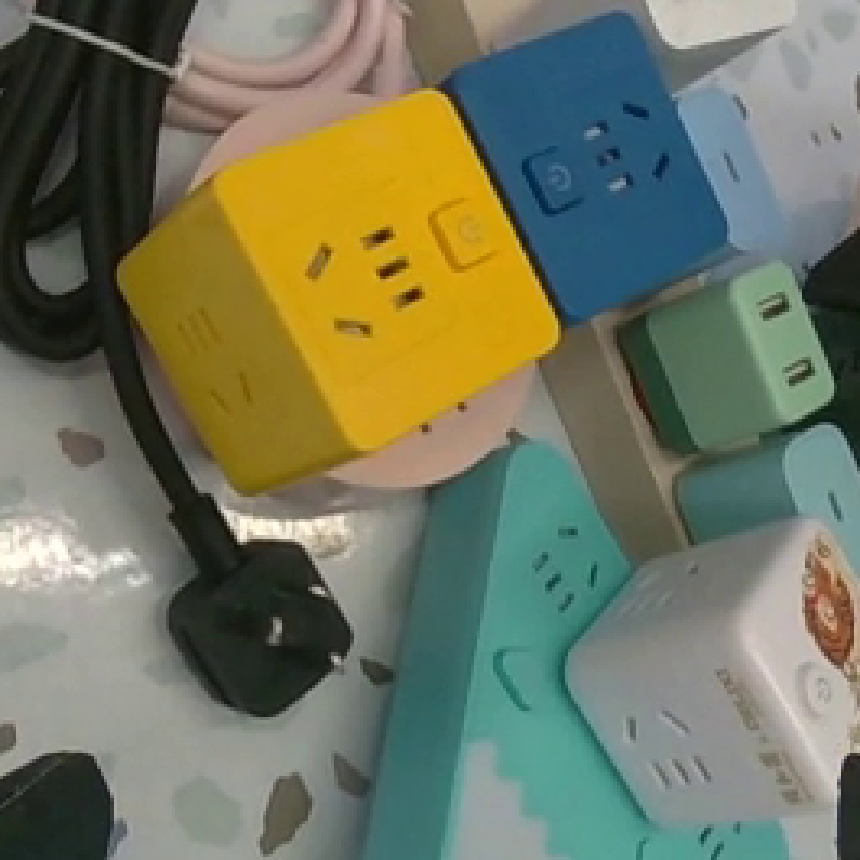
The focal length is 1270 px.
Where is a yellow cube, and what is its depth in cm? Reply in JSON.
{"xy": [339, 287], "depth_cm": 23.9}
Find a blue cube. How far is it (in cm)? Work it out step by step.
Position in the image: (569, 115)
Edge pixels: (535, 44), (657, 288)
Size in the image = sqrt((657 - 535)**2 + (288 - 44)**2) = 273 px
Physical size ~ 5.9 cm
Distance = focal length * physical size / size in the image = 1270 * 5.9 / 273 = 27.4 cm
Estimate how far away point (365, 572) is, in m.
0.335
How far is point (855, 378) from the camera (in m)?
0.355
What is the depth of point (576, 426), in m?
0.372
